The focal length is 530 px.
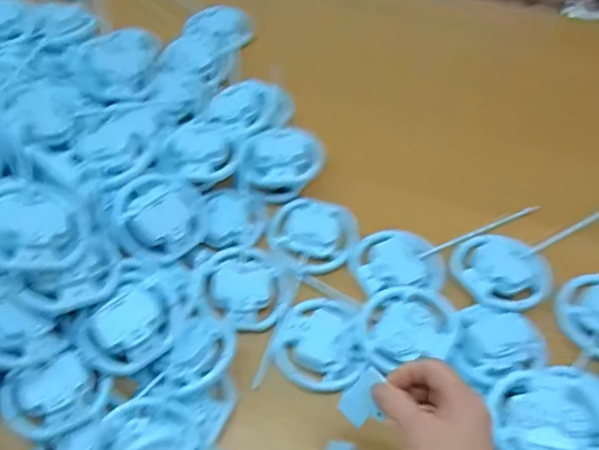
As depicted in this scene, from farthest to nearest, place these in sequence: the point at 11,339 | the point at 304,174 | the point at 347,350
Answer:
the point at 304,174 > the point at 347,350 > the point at 11,339

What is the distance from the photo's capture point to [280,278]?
61.1cm

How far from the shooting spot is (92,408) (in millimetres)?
493

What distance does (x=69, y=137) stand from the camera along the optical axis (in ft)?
2.078

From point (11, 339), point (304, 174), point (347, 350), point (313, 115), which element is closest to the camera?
point (11, 339)

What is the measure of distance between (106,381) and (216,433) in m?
0.124

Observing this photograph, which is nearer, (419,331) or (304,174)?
(419,331)

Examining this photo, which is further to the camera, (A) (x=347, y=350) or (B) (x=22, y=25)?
(B) (x=22, y=25)

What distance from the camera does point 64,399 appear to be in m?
0.488

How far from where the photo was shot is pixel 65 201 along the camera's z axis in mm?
526

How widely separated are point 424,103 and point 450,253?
1.051 feet

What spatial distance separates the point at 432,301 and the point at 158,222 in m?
0.318

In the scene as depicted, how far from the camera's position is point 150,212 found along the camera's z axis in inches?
23.24

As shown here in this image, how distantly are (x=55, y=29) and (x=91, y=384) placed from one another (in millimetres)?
517

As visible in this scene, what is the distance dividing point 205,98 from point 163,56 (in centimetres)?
10.7

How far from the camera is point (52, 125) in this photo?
62.6 centimetres

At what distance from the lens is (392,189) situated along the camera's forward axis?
864 millimetres

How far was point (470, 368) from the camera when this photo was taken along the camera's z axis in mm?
545

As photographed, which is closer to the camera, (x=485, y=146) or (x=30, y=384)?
(x=30, y=384)

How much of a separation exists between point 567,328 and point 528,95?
422 mm

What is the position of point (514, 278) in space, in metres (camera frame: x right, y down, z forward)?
(0.238, 0.061, 0.608)

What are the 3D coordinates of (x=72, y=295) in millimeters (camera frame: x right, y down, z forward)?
(-221, 68, 493)

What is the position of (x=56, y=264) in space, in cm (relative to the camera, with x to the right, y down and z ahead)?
(-23.4, 3.8, 49.0)
